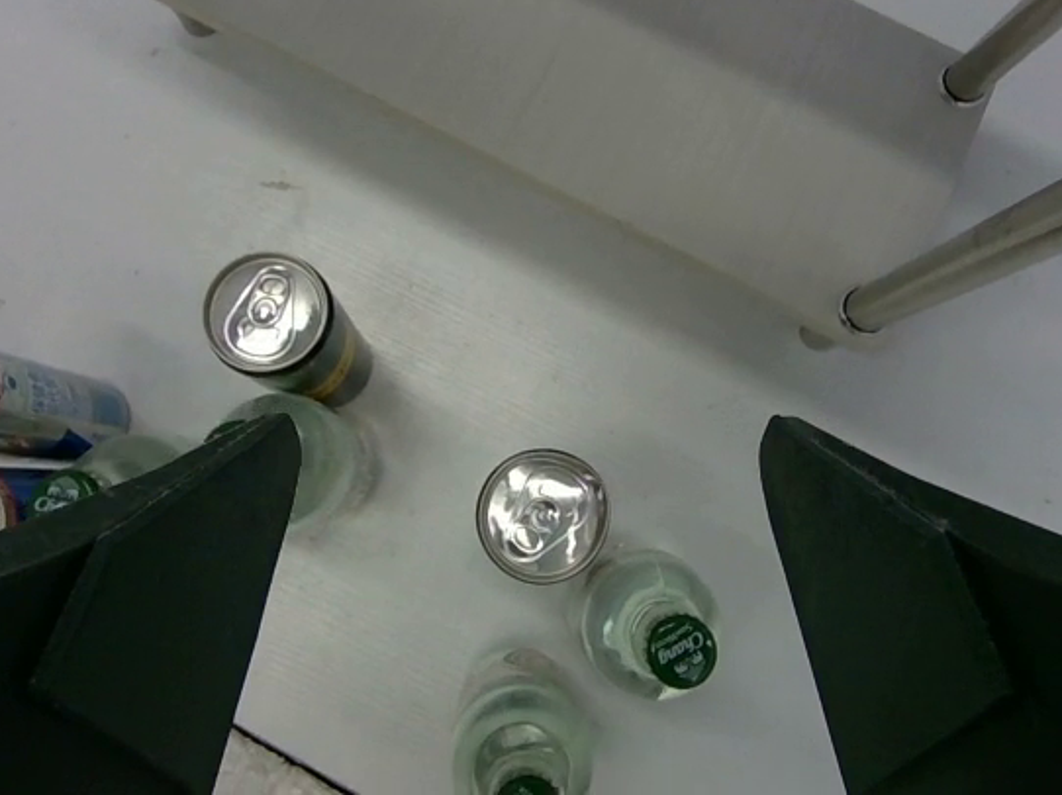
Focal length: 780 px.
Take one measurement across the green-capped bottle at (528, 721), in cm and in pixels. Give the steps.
Actual size ~ 6.0 cm
Edge pixels: (459, 721), (588, 721)
Size in the image = 588 - 459 = 129 px
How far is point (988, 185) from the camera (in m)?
0.52
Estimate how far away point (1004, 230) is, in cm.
29.3
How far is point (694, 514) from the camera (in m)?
0.47
